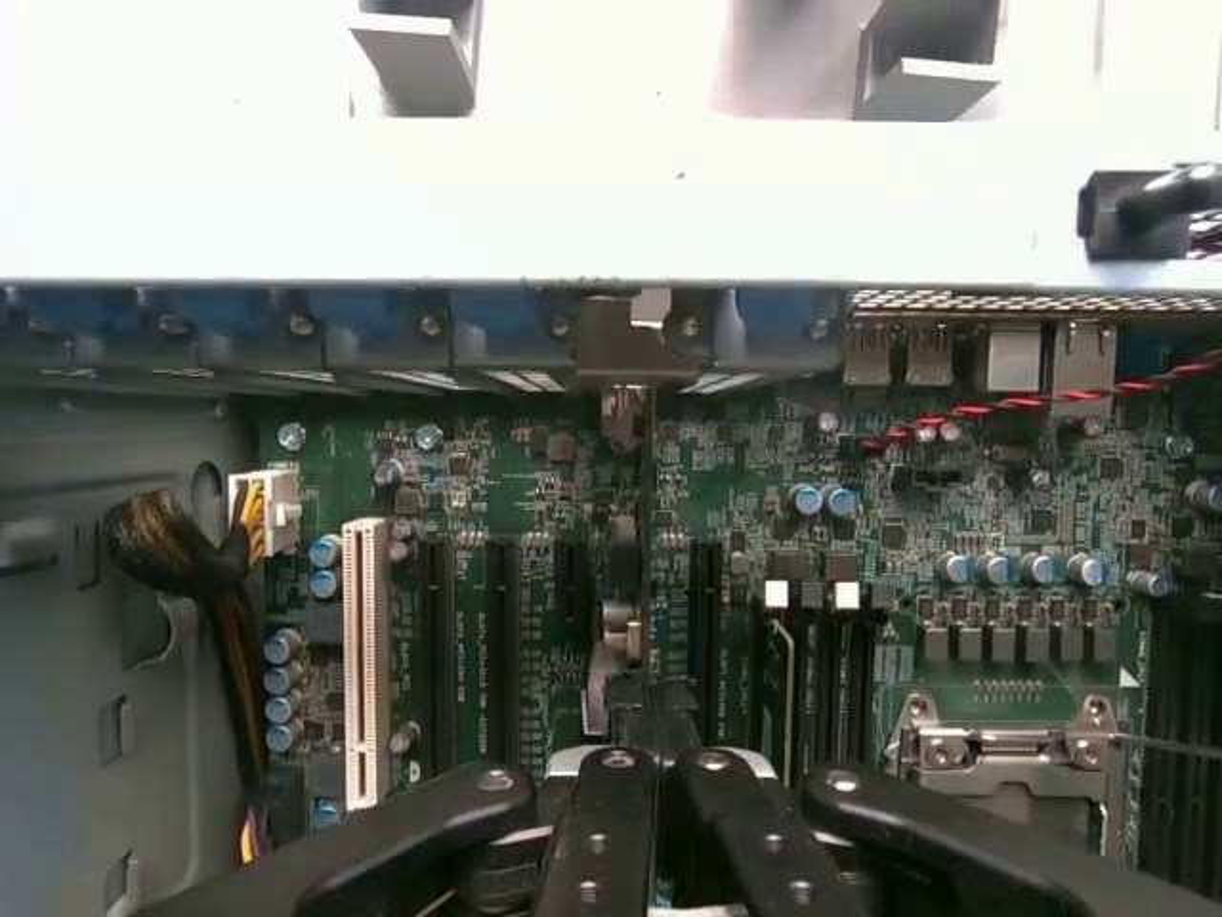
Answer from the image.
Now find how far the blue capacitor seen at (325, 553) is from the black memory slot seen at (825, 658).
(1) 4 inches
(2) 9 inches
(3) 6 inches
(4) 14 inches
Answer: 3
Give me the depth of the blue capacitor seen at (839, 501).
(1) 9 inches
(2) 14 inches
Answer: 1
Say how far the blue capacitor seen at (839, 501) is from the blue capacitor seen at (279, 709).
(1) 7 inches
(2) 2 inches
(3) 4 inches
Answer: 1
